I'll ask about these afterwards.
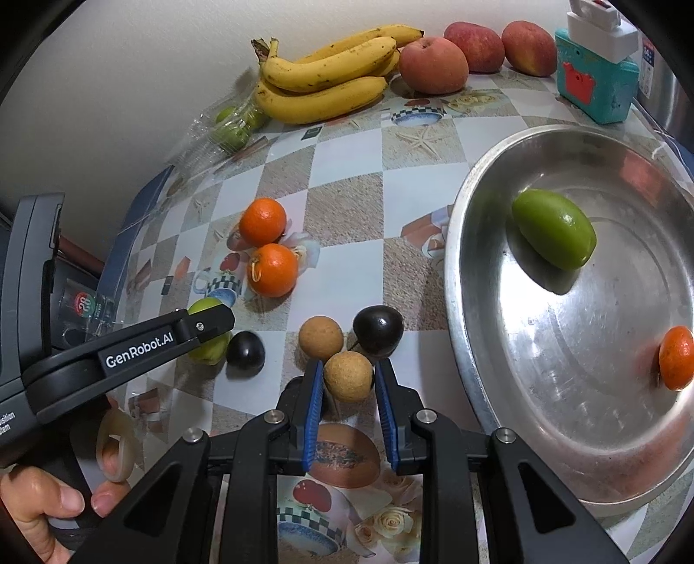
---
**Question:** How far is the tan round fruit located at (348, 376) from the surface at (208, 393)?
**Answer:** 14.3 cm

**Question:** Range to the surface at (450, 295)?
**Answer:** 11.2 cm

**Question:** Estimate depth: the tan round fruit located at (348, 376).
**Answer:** 12.0 cm

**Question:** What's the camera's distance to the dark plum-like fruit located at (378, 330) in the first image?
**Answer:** 13.6 cm

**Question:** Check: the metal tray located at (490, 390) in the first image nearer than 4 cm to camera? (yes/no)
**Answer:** No

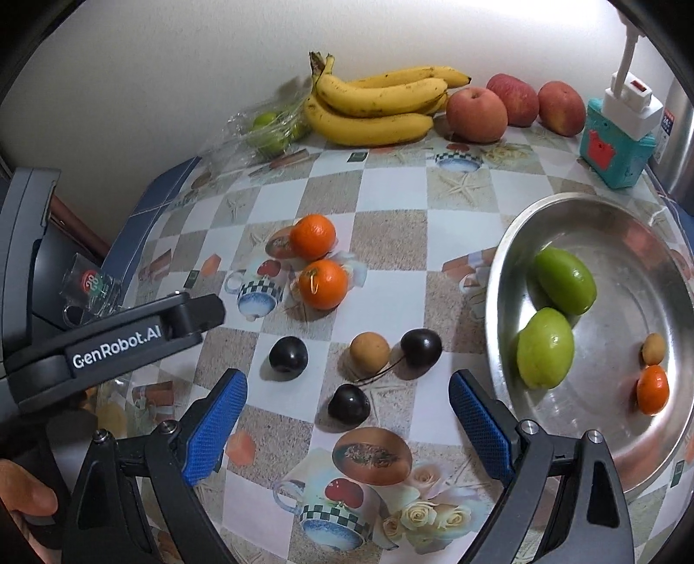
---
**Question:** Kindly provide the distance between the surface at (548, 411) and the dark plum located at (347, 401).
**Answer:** 13.6 cm

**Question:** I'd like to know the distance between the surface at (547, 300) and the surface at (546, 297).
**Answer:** 0.2 cm

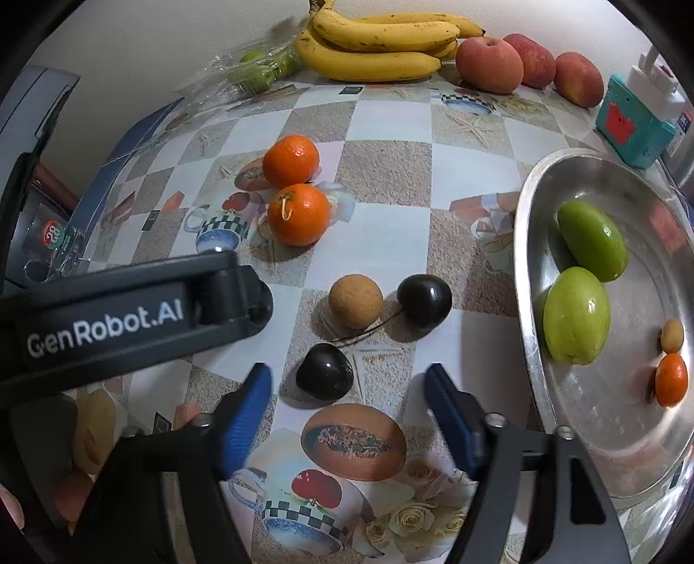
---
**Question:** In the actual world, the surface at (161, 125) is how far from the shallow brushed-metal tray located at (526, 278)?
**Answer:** 55.4 cm

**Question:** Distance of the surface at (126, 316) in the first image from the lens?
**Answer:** 30.9 cm

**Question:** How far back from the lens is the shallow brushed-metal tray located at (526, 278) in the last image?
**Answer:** 9.6 cm

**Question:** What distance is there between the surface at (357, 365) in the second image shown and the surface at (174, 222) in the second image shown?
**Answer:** 37.3 cm

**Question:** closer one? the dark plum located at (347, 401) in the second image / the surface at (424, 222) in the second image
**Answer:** The dark plum located at (347, 401) in the second image

